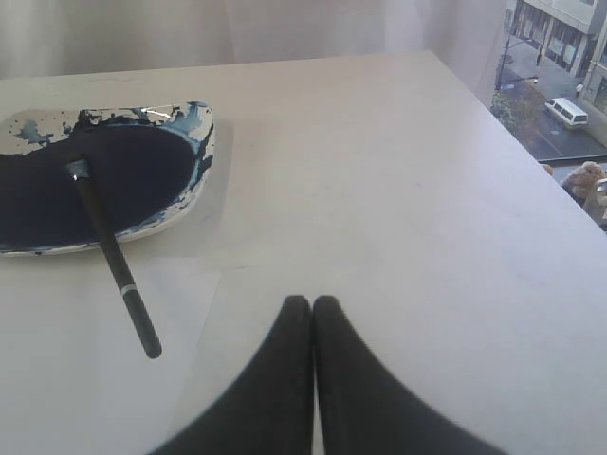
Determine whether the paint-stained dish seen at [148, 154] must move left or right to become horizontally centred in the image.
Answer: right
Tell me: right or left, which way does the brush handle seen at [91, 201] have to move to be centred across the width of the photo?
Answer: right
Does 21 cm of forward motion undershoot the paint-stained dish seen at [148, 154], in terms of where the gripper's fingertips end up? True or false?
Answer: true
